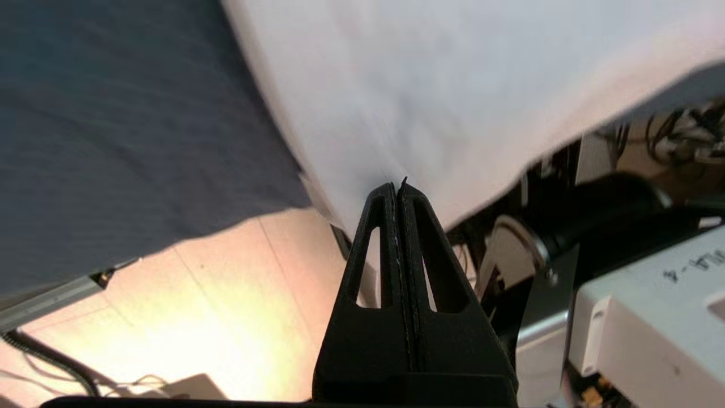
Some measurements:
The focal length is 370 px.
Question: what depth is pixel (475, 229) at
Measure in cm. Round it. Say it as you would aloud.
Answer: sixty-nine centimetres

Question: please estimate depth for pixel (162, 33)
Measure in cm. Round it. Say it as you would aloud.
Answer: eleven centimetres

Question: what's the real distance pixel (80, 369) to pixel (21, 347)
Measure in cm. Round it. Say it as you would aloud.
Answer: fifteen centimetres

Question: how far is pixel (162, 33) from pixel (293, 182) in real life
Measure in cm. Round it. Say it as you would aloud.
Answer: eight centimetres

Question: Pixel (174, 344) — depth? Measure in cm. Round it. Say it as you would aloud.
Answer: ninety-nine centimetres

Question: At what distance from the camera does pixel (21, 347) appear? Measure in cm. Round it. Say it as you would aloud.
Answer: eighty-two centimetres

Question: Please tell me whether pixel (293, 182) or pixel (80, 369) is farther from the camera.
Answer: pixel (80, 369)

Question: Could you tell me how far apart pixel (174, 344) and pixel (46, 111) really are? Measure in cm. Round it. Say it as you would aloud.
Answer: one hundred five centimetres

